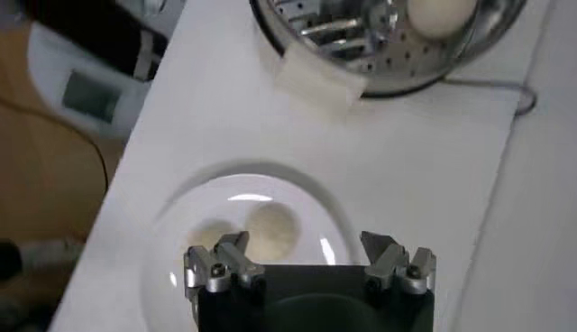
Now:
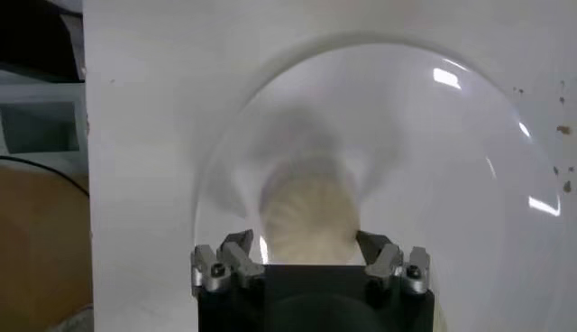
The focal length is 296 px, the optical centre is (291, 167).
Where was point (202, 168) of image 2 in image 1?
[169, 202]
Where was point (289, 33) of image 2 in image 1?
[246, 151]
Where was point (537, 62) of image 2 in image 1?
[378, 221]
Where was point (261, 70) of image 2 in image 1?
[222, 164]
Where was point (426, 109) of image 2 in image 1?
[299, 223]
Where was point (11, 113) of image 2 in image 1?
[75, 79]
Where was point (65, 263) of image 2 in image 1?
[58, 199]
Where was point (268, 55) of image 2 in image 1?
[230, 158]
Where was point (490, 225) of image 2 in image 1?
hidden
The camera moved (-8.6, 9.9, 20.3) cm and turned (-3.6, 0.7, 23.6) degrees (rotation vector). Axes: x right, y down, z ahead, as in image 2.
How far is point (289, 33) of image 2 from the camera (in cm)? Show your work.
In image 1: (246, 151)
Lens distortion: small
With the camera's turn undone = (246, 151) rotated by (3.6, -0.7, -23.6) degrees = (236, 153)
Disparity in y = 153 - 33 = 120 px
Pixels from centre = 153 - 167 = -14 px
Depth = (focal length × move down - pixels from centre × move ahead) / disparity = (296 × 9.9 - (-14) × 20.3) / 120 = (2930.4 - (-284.2)) / 120 = 3214.6 / 120 = 26.8 cm
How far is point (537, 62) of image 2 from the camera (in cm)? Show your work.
In image 1: (378, 221)
Lens distortion: small
With the camera's turn undone = (378, 221) rotated by (3.6, -0.7, -23.6) degrees = (384, 164)
Disparity in x = 384 - 537 = -153 px
Pixels from centre = 384 - 291 = 93 px
Depth = (focal length × move right - pixels from centre × move ahead) / disparity = (296 × (-8.6) - 93 × 20.3) / (-153) = (-2545.6 - 1887.9) / (-153) = -4433.5 / (-153) = 29.0 cm
